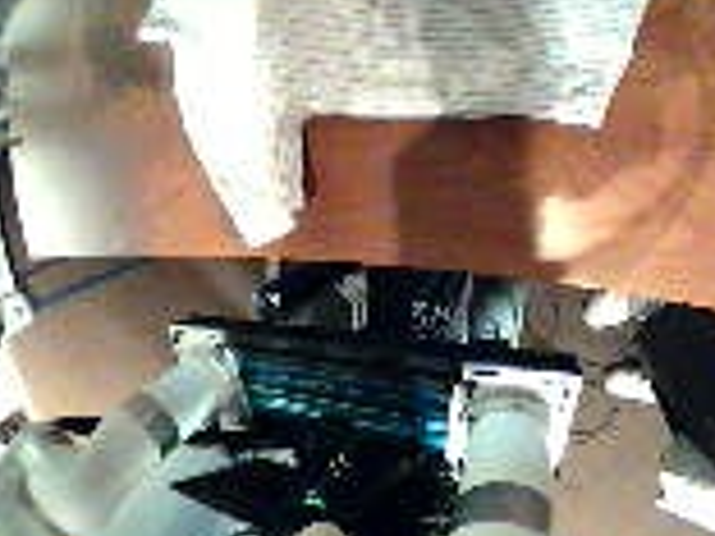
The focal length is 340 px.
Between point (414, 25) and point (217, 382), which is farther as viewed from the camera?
point (217, 382)

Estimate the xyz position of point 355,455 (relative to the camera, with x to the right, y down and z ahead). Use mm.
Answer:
(-7, 268, 450)

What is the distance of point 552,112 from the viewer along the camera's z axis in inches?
8.27

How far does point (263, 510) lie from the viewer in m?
0.381

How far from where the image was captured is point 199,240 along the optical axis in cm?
38.8

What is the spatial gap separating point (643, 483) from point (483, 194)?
1.574 meters

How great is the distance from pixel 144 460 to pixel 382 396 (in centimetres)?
31.9

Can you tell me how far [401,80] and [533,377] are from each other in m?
0.306

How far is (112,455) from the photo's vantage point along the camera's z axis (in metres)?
0.328

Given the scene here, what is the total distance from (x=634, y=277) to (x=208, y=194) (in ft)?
1.334

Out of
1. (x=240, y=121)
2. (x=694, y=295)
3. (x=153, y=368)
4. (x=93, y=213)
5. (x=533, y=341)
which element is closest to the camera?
(x=694, y=295)

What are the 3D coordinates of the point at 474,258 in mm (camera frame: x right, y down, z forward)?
(94, -9, 272)

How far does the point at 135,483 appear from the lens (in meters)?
0.334

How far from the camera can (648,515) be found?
96.4 cm

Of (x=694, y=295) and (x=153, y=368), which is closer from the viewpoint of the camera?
(x=694, y=295)

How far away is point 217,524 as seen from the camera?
648mm

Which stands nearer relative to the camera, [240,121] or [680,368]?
[240,121]

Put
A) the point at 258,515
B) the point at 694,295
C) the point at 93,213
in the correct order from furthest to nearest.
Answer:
the point at 93,213 > the point at 258,515 > the point at 694,295

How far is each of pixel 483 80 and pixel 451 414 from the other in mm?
342

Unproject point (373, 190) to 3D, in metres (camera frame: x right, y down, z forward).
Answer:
(0.013, -0.066, 0.292)

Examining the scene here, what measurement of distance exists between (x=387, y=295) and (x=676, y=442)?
26.94 inches

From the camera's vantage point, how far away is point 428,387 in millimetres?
382

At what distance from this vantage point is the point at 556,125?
222 millimetres
